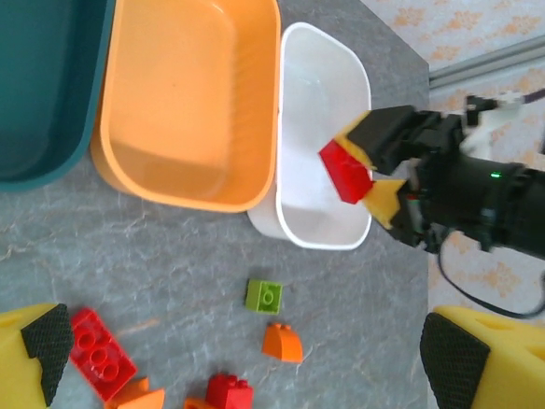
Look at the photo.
Operator: Scanning the photo from top to bottom, do you reach the green lego at column 263, row 294 after the red lego at column 102, row 361?
Robot: no
Operator: Suppose the frame were flipped horizontally; would the red lego at column 102, row 361 then be leftward of the green lego at column 263, row 294?
Robot: no
Operator: If a spotlight sweeping sideways lit the green lego at column 263, row 294 first and then the red lego at column 102, row 361, which way was it moving, left or right?
Robot: left
Operator: In a top-to-bottom list of what's in the photo, would the green lego at column 263, row 294 be placed after the red lego at column 102, row 361?
Robot: no
